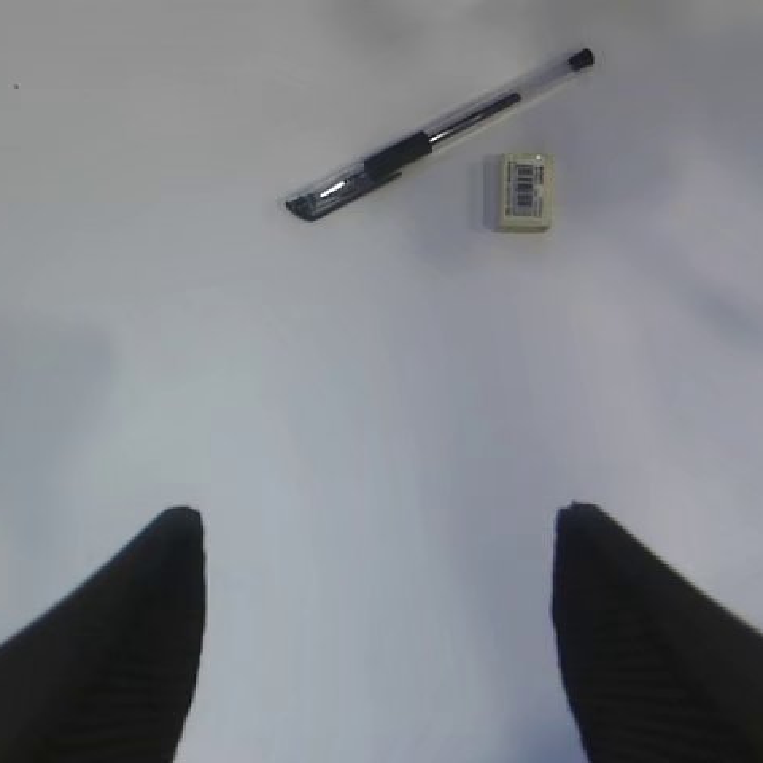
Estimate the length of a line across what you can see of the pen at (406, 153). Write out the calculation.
Actual span ≈ 15.0 cm
Edges: (293, 212), (593, 57)
Span in pixels = √((593 − 293)² + (212 − 57)²) = 338 px
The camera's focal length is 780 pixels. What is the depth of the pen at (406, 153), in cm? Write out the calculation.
Distance from the camera = focal length × actual span ÷ span in pixels = 780 × 15.0 ÷ 338 = 34.6 cm
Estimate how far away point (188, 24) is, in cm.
34.8
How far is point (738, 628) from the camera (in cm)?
8.3
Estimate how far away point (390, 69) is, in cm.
35.0
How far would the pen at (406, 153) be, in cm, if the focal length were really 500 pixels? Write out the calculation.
Distance from the camera = focal length × actual span ÷ span in pixels = 500 × 15.0 ÷ 338 = 22.2 cm
